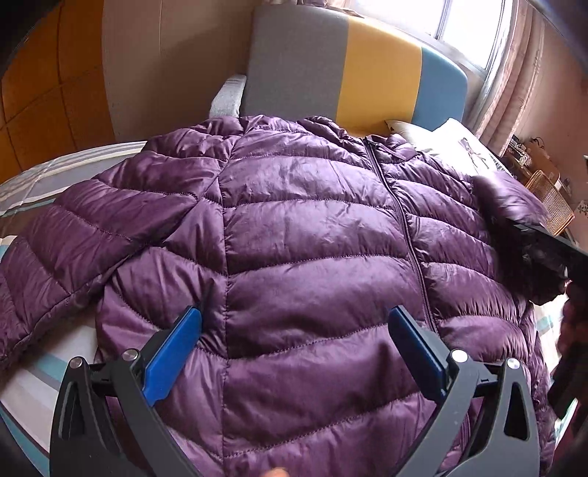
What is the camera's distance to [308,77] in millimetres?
686

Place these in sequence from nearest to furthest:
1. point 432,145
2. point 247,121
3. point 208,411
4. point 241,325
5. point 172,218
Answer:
point 208,411 → point 241,325 → point 172,218 → point 247,121 → point 432,145

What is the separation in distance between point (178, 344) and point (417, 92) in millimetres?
1168

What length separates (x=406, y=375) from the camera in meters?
0.098

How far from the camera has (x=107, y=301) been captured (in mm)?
94

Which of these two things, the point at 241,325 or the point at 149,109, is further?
the point at 149,109

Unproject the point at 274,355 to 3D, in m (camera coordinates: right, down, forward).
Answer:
(-0.008, 0.052, 0.096)

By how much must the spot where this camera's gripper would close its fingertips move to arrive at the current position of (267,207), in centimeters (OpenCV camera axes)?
(-1.7, -6.1, 2.4)

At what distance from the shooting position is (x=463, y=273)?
160 mm

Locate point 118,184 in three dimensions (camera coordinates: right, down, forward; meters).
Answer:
(-0.158, -0.056, 0.154)

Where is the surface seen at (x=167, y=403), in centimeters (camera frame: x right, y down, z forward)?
(-5.7, 7.3, 7.3)

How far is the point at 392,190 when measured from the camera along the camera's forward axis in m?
0.219

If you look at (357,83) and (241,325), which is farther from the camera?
(357,83)

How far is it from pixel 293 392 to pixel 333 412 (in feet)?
0.072

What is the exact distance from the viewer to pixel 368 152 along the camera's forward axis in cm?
25.3

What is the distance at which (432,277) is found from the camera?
0.512ft

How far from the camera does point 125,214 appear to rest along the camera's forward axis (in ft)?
0.417

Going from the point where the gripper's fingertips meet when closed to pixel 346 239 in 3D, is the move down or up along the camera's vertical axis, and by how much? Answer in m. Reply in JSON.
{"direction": "up", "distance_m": 0.039}

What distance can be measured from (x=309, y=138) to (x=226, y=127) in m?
0.092

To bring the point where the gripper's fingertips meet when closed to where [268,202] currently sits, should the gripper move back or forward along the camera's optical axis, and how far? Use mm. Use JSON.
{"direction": "forward", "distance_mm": 27}

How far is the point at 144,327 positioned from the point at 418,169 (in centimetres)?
31.4

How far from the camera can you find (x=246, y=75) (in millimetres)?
659

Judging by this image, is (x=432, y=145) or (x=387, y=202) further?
(x=432, y=145)

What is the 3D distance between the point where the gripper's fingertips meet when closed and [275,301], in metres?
0.020

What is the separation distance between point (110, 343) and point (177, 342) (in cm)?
4.8

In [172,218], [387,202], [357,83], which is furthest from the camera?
[357,83]

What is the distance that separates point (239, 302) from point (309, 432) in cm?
7.4
